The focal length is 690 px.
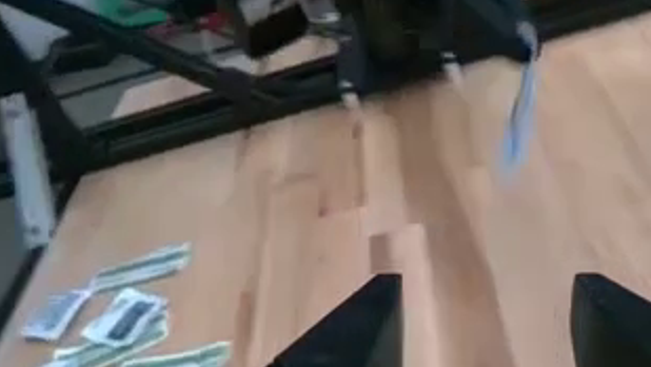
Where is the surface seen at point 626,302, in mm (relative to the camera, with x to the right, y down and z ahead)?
(40, 16, 87)

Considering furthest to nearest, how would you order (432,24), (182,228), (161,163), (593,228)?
(161,163), (182,228), (593,228), (432,24)

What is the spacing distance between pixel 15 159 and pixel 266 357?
0.380 metres

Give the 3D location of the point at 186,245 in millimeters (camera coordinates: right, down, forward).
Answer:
(-116, 53, 610)

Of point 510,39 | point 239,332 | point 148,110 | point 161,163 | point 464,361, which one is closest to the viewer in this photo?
point 510,39

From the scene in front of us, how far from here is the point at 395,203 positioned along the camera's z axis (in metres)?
0.553

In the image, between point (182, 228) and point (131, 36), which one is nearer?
point (182, 228)

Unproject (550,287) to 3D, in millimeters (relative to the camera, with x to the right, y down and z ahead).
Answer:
(147, 68, 428)

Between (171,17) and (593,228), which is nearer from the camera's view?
(593,228)

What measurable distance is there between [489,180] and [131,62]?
1.224 feet

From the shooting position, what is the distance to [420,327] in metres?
0.443

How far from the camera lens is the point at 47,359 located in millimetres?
553

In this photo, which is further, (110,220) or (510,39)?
(110,220)

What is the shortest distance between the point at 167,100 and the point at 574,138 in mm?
484

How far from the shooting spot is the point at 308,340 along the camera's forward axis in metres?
0.082

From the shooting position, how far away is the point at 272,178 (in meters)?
0.648

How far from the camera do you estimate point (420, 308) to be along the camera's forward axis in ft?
1.497

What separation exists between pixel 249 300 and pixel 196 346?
4.9cm

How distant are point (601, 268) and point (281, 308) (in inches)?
8.98

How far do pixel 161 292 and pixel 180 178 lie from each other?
0.163 metres

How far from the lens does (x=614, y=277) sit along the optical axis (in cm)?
41.4

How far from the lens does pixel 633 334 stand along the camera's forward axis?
7.6cm

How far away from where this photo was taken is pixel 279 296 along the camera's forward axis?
0.517 m
